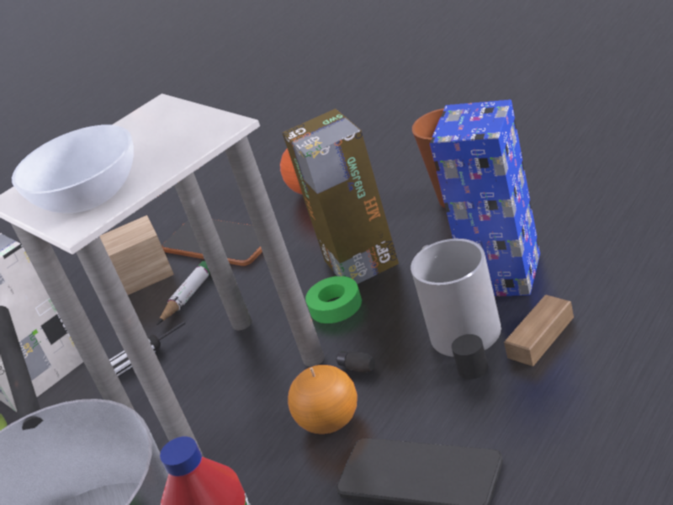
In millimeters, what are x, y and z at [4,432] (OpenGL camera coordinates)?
(-313, -169, -996)

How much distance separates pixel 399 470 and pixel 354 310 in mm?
260

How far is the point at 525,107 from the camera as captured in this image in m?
1.468

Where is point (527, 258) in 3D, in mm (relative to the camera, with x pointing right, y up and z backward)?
(205, -7, -1132)

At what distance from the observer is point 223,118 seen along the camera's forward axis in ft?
3.297

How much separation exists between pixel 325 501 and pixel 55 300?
1.084 ft

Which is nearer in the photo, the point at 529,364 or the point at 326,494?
the point at 326,494

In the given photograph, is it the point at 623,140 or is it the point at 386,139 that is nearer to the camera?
the point at 623,140

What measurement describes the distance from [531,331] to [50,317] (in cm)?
54.2

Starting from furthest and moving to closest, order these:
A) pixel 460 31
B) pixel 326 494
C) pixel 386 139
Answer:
pixel 460 31, pixel 386 139, pixel 326 494

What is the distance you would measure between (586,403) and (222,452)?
362 mm

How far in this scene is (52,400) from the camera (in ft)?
3.961

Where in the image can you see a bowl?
(76, 167)

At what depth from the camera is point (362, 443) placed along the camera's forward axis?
1.010m

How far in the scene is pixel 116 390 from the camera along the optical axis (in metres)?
1.117

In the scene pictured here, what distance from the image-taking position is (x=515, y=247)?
3.614 feet

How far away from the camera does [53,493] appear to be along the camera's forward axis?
104.9cm

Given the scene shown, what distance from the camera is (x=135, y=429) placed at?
3.239 feet
